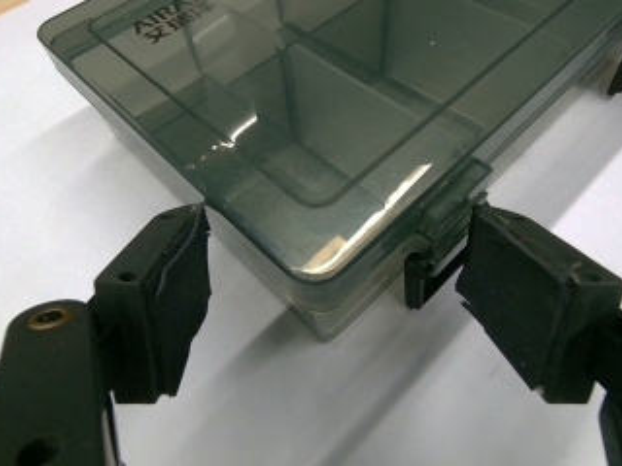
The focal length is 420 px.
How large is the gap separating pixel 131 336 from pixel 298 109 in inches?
2.50

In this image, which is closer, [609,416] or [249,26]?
[609,416]

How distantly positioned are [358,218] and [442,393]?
5.5cm

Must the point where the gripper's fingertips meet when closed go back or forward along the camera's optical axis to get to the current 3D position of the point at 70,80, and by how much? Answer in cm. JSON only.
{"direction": "forward", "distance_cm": 2.6}

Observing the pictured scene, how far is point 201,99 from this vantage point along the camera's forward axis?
0.115m

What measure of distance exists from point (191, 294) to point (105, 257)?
7.6 cm

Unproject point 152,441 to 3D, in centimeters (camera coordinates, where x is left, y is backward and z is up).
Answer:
(4.1, -11.0, -5.5)

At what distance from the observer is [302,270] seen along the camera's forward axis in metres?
0.084

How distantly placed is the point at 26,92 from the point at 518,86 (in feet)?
0.683

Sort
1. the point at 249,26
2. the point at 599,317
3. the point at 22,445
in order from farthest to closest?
the point at 249,26 → the point at 599,317 → the point at 22,445

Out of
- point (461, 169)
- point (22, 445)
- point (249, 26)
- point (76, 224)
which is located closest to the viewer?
point (22, 445)

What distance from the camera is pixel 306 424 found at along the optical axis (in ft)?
0.357

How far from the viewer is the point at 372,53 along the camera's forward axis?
0.359ft

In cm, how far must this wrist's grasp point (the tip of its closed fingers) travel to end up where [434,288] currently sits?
3.0

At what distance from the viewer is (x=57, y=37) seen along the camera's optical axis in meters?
0.137

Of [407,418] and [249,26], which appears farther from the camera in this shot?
[249,26]

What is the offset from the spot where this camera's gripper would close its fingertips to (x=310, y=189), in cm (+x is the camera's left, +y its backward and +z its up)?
(1.0, 2.5, 1.1)

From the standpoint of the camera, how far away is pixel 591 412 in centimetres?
10.3

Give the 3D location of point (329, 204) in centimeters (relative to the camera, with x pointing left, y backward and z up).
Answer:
(-0.4, -9.0, 0.6)

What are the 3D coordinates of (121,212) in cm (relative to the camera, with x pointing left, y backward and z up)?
(6.8, -15.2, 0.7)

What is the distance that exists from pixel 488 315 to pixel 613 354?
0.022 meters

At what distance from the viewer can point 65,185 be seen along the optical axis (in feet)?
0.530

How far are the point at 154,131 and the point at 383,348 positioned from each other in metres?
0.086

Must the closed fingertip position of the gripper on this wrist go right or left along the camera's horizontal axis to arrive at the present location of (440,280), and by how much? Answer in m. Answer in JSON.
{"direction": "right", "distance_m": 0.027}

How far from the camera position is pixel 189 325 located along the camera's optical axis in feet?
0.266

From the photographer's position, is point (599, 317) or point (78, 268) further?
point (78, 268)

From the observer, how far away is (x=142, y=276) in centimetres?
6.6
